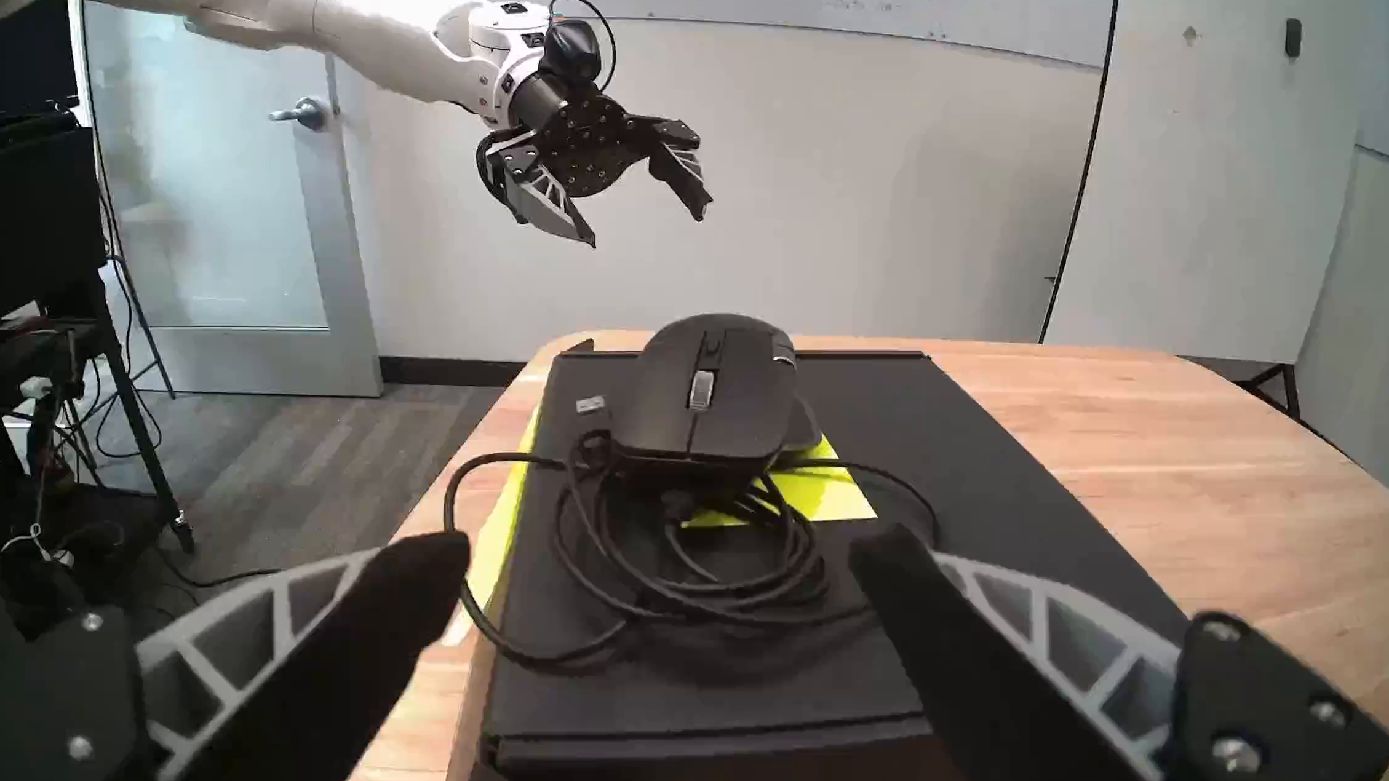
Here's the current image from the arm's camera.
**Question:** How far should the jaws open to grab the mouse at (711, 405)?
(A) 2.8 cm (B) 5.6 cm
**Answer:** B

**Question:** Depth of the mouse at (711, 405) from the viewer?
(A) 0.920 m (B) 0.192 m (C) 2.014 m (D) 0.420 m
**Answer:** B

